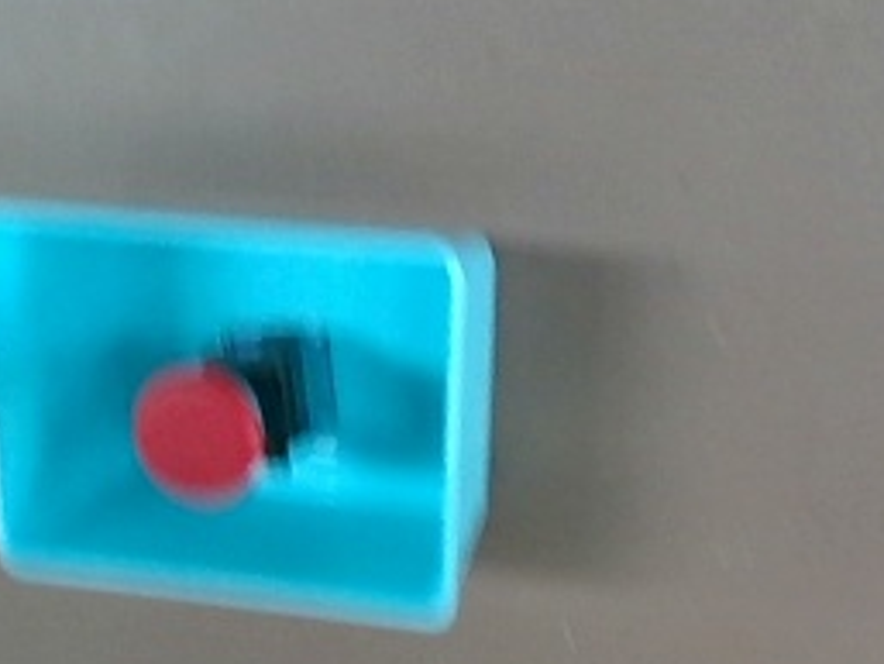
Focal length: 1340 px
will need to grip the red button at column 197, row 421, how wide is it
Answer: 37 mm.
